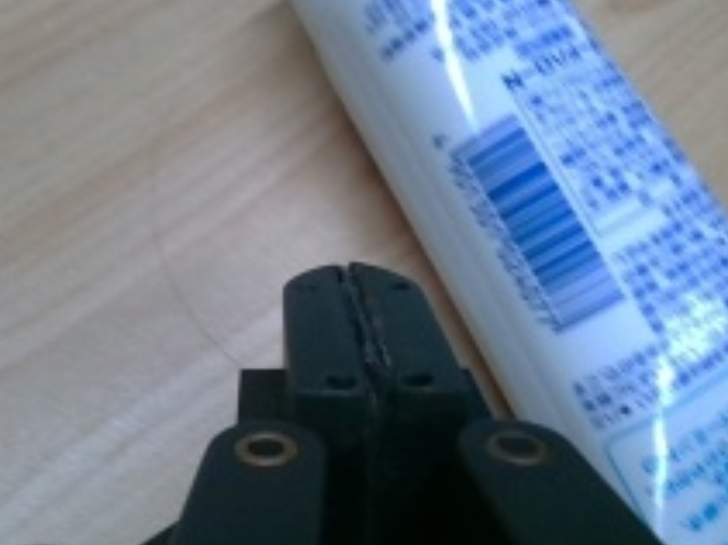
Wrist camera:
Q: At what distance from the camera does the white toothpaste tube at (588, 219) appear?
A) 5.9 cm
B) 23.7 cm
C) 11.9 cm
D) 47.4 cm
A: C) 11.9 cm
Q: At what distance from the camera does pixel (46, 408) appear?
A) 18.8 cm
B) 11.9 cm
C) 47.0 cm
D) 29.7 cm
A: B) 11.9 cm
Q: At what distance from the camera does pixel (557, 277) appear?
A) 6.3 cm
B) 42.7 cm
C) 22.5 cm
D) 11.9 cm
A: D) 11.9 cm
